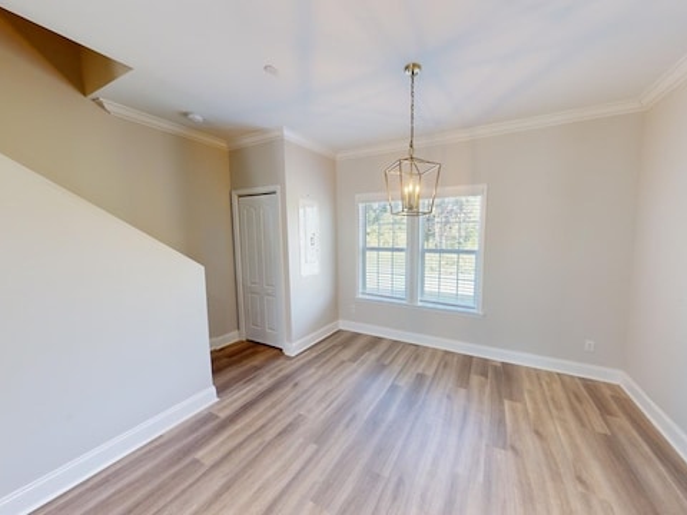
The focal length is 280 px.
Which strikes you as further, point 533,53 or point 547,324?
point 547,324

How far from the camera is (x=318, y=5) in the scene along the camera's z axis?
1555 millimetres

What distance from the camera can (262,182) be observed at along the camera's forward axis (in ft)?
12.2

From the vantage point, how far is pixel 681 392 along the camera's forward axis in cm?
168

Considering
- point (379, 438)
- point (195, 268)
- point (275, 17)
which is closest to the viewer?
point (275, 17)

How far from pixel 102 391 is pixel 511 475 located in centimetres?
271

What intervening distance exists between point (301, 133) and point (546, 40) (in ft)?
8.48

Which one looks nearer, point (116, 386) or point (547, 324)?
point (116, 386)

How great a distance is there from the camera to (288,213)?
3.53 meters

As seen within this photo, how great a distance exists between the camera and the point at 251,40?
190cm

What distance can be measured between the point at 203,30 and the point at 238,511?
9.22 ft

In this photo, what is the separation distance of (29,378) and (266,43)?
2400mm

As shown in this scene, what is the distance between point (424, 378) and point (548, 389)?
120 cm

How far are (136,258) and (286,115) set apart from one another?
1.91m

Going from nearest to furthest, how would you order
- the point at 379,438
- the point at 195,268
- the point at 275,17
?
the point at 275,17 → the point at 379,438 → the point at 195,268

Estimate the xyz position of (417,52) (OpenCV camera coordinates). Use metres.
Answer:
(0.53, -1.39, 1.86)

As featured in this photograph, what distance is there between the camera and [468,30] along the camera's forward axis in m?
1.62

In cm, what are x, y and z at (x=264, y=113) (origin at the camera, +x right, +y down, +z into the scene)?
(-76, -147, 302)

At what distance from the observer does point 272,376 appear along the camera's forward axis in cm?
312

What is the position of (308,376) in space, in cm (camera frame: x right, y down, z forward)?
(-32, 127, 308)

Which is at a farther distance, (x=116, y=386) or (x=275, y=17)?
(x=116, y=386)

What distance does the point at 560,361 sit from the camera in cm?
278

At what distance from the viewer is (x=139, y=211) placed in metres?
3.31
